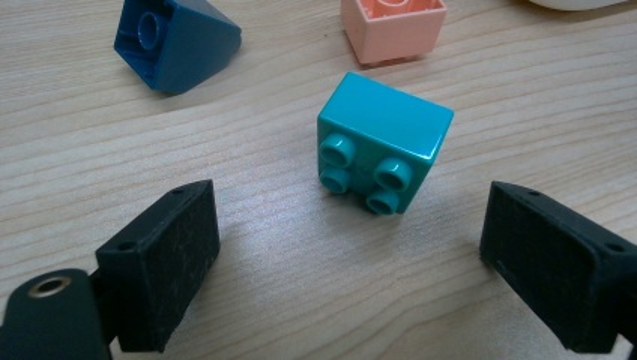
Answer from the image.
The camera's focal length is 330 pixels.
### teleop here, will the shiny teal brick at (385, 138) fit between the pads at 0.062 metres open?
Yes

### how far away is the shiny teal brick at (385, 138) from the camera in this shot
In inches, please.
I'd say 3.3 inches.

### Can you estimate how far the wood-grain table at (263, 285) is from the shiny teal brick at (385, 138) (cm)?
~5.5 centimetres

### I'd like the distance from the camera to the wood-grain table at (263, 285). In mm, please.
The camera is 96 millimetres from the wood-grain table at (263, 285).

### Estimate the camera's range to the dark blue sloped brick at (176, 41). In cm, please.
Somewhere near 11.5 centimetres.

